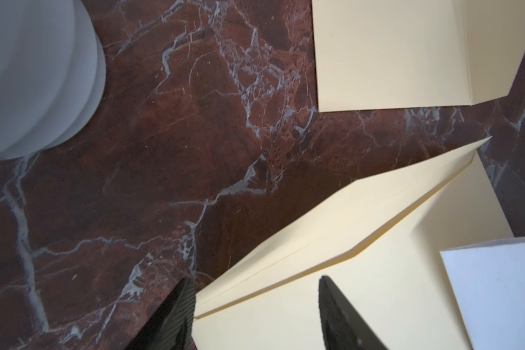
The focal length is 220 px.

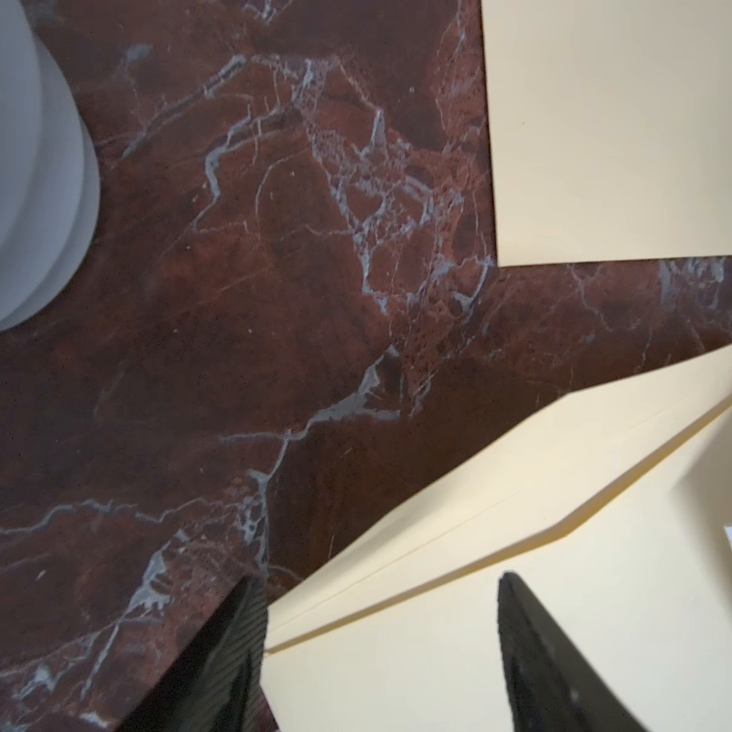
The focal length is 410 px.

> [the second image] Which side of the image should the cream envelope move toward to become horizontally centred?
left
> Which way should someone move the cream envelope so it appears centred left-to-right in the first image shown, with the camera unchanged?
left
